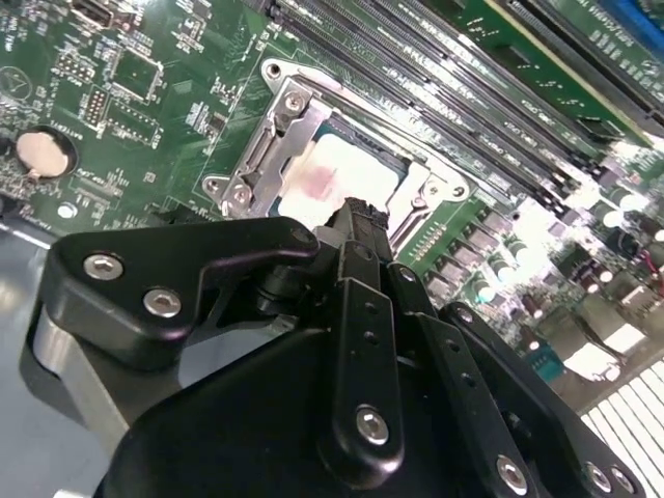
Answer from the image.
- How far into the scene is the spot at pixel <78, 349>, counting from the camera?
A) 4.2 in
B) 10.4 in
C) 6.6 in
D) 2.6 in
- D
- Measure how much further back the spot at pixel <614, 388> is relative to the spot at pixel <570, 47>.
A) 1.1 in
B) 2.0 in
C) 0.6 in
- B
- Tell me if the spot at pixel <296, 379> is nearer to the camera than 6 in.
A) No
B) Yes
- B
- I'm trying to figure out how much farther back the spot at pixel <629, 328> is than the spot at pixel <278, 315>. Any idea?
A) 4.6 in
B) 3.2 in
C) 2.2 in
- B
